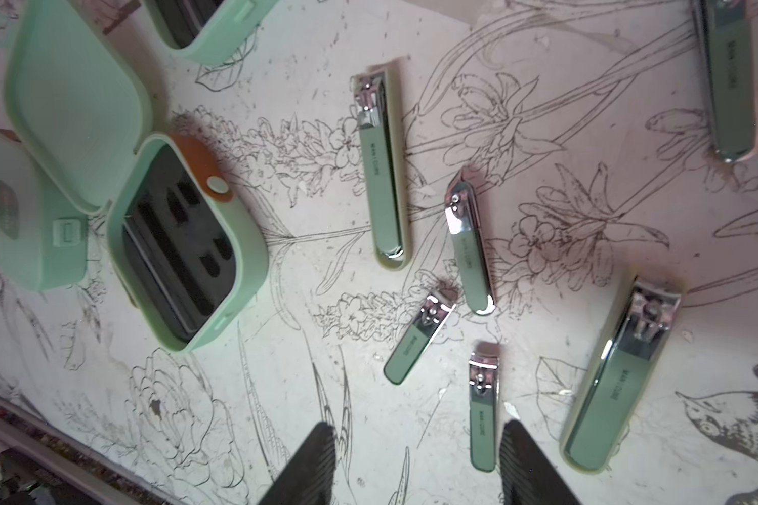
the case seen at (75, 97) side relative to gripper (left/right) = left
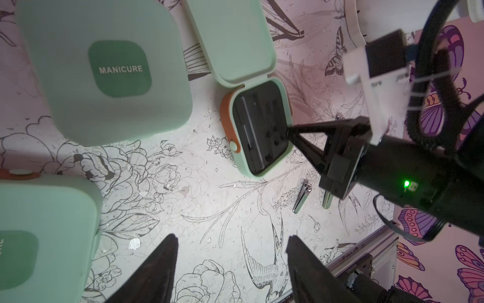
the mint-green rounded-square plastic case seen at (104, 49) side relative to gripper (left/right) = left
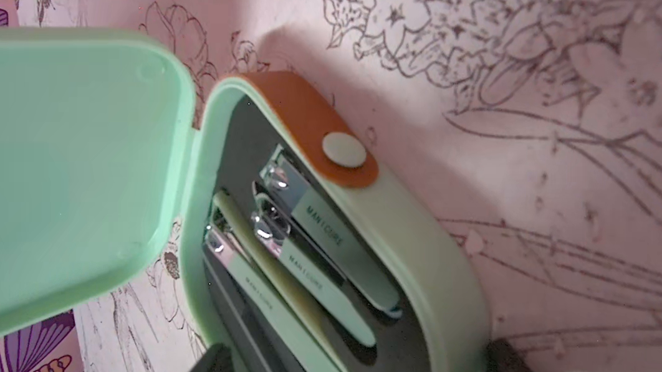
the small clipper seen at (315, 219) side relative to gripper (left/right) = left
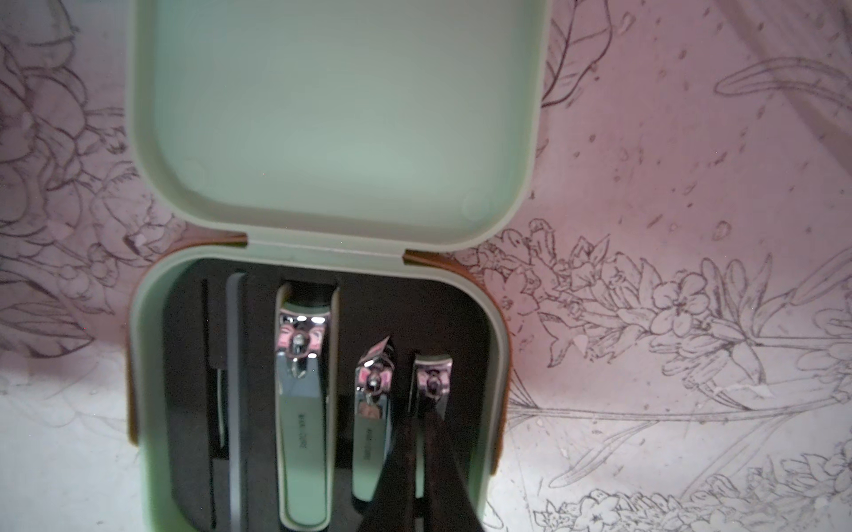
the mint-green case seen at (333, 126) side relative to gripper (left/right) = left
